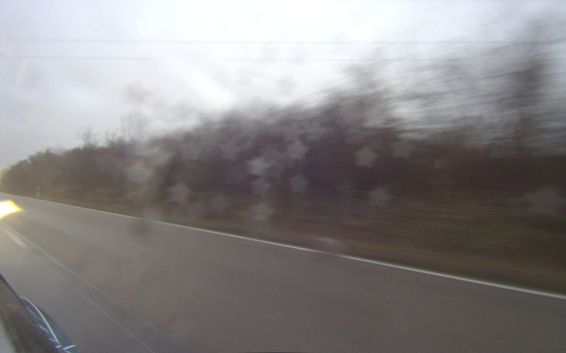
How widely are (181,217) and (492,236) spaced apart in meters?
11.3

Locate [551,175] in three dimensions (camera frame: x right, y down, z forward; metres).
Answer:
(6.89, 0.00, 7.43)

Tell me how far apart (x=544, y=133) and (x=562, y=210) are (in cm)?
244

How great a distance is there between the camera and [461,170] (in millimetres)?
8837

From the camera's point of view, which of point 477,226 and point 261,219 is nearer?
point 477,226

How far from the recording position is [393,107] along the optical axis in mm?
9873

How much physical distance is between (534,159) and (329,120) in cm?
670

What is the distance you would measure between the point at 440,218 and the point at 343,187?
3394 millimetres

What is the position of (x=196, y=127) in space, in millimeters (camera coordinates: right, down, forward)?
(-5244, -2992, 18780)

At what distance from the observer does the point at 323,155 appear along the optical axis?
1161cm

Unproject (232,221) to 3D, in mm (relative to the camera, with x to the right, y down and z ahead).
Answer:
(-1867, 1788, 11869)

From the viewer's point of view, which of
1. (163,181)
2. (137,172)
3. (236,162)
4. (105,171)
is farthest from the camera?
(105,171)

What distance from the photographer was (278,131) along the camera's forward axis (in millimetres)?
13246

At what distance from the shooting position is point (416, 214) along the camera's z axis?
826 cm

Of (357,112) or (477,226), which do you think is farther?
(357,112)

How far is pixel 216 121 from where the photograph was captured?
18.3 m

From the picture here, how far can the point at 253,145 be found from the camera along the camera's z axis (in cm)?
1469

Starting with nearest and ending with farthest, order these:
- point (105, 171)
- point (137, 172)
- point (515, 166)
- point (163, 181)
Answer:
point (515, 166)
point (163, 181)
point (137, 172)
point (105, 171)

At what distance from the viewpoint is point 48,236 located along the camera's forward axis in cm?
820

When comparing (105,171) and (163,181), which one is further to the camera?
(105,171)

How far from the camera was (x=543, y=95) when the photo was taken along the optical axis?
7.59 m

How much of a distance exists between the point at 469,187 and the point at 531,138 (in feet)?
6.53

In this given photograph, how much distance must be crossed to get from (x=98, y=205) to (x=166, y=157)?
5.24 meters
